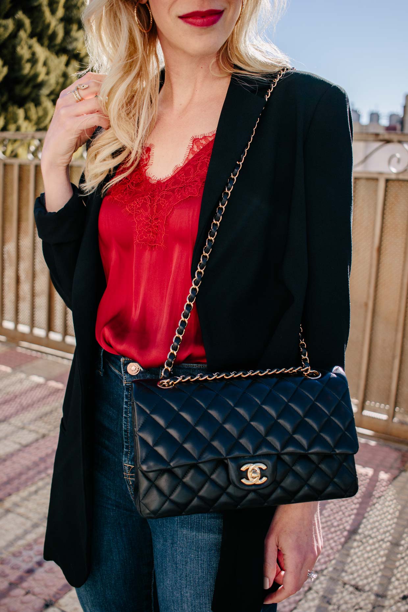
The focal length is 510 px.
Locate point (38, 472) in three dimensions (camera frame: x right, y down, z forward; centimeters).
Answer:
(-100, 101, 307)

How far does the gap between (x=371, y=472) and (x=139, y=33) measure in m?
2.68

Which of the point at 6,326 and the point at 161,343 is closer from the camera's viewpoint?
the point at 161,343

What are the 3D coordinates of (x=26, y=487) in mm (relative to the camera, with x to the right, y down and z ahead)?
(-1025, 1049, 2934)

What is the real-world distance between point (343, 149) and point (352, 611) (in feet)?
6.32

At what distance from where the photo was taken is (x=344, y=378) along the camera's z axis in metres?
1.13

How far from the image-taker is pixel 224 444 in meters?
1.03

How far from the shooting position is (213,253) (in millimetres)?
1146

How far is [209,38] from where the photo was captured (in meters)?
1.30

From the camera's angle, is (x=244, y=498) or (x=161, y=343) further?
(x=161, y=343)

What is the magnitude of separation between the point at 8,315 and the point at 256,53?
14.3ft

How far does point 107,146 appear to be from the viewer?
150 centimetres

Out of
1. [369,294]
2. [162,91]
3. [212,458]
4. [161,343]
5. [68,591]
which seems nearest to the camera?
[212,458]

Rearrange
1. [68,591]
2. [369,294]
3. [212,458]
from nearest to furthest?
[212,458]
[68,591]
[369,294]

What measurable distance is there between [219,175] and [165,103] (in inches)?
19.8

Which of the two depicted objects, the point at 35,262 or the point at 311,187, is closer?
the point at 311,187

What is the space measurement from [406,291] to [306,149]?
2363mm

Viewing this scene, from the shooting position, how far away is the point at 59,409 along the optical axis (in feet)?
12.5

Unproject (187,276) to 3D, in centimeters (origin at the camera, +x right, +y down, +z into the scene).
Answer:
(-4, -7, 123)

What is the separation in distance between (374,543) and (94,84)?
7.81 feet

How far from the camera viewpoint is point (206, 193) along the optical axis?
3.76ft

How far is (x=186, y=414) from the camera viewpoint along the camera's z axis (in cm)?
104

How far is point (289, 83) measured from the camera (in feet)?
3.94
